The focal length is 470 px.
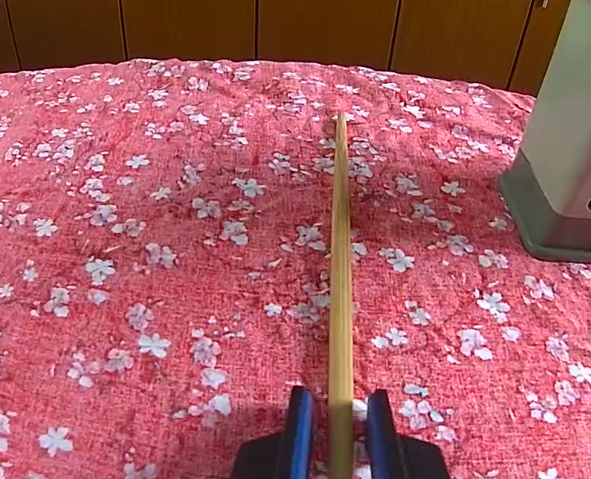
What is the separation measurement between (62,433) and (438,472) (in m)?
0.105

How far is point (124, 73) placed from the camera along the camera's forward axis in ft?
0.908

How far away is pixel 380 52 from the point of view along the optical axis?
1.250 metres

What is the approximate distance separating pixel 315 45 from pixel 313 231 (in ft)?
3.924

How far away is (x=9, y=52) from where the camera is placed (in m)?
1.186

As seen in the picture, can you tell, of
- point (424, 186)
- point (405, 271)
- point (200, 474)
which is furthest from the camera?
point (424, 186)

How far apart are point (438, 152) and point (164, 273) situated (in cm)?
14.3

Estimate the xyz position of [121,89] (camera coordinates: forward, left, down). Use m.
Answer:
(0.262, 0.106, -0.092)

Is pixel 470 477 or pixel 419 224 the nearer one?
pixel 470 477

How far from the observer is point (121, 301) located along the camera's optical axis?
15.3 cm

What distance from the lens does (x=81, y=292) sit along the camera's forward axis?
15.4cm

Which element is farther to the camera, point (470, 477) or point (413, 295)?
point (413, 295)

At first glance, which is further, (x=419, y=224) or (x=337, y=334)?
(x=419, y=224)

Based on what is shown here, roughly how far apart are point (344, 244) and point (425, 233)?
3.7 centimetres

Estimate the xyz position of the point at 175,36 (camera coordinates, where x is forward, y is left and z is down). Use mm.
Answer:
(1214, 344, -577)

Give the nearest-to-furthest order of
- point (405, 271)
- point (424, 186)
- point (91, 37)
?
point (405, 271) < point (424, 186) < point (91, 37)

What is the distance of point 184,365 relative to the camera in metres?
0.136

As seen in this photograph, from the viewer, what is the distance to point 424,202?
0.645ft

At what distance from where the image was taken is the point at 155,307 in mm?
152

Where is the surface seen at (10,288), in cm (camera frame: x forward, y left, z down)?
(15.5, 11.0, 1.5)

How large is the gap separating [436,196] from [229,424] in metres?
0.131

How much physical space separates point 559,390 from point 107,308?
0.510 ft

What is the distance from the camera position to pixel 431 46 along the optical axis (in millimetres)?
1225
